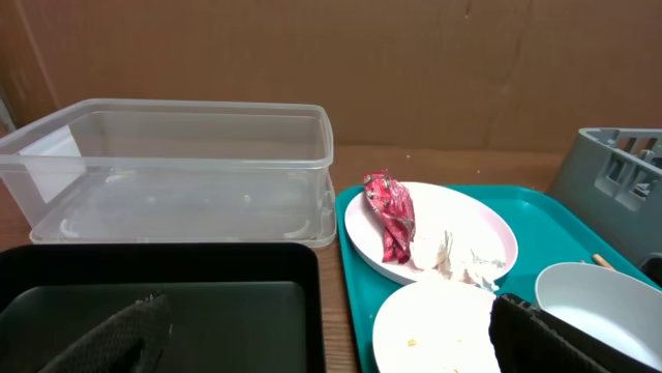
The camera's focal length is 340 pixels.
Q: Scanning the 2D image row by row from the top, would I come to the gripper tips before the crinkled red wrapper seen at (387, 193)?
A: No.
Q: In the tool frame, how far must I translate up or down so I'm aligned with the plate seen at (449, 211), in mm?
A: 141 mm down.
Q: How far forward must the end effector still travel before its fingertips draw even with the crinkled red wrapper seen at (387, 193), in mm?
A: 290 mm.
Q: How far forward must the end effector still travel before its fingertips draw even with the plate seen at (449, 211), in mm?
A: 295 mm.
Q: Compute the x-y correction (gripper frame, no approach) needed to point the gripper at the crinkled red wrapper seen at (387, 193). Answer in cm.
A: 6.6 cm to the right / 11.2 cm down.
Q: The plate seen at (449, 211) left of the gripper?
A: No.
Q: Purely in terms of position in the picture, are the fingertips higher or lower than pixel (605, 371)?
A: Higher.
